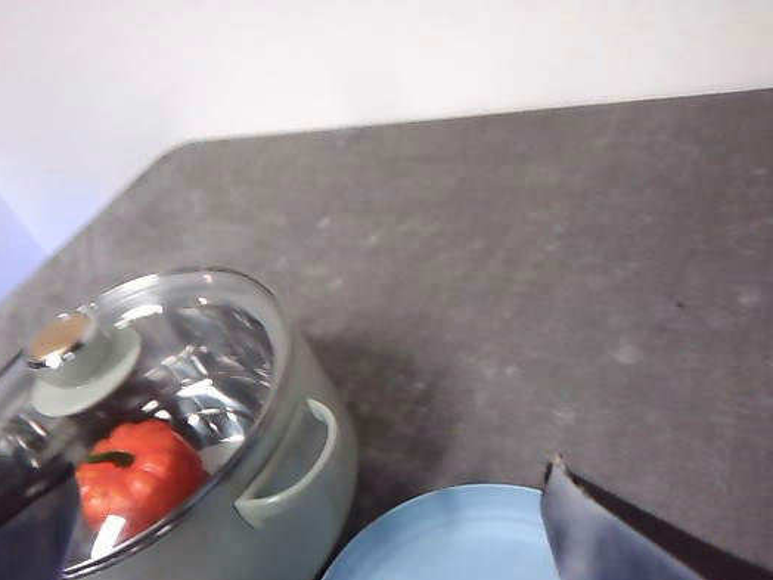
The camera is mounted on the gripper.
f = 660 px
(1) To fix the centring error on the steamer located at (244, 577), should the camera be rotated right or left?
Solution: left
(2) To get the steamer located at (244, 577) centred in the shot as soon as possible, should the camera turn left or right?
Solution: left
